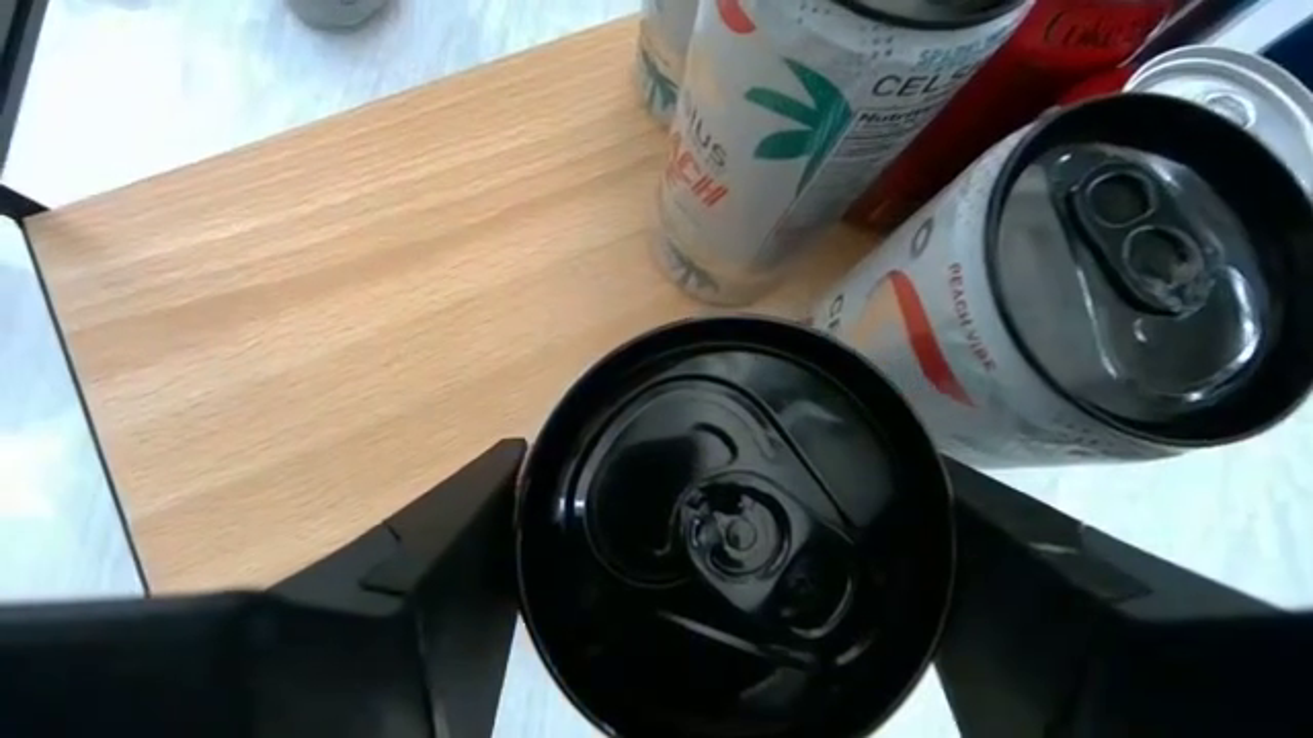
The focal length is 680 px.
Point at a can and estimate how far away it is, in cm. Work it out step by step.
Location: (735, 503)
Opposite edges: (518, 527), (952, 527)
Apparent size = 952 - 518 = 434 px
Real size ≈ 5.8 cm
Depth = focal length * real size / apparent size = 680 * 5.8 / 434 = 9.1 cm
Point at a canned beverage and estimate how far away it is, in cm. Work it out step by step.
Location: (1078, 308)
Opposite edges: (975, 161), (1229, 441)
Apparent size = sqrt((1229 - 975)^2 + (441 - 161)^2) = 378 px
Real size ≈ 5.5 cm
Depth = focal length * real size / apparent size = 680 * 5.5 / 378 = 9.9 cm
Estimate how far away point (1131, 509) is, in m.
0.30
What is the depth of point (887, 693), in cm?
8.6
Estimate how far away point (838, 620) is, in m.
0.09
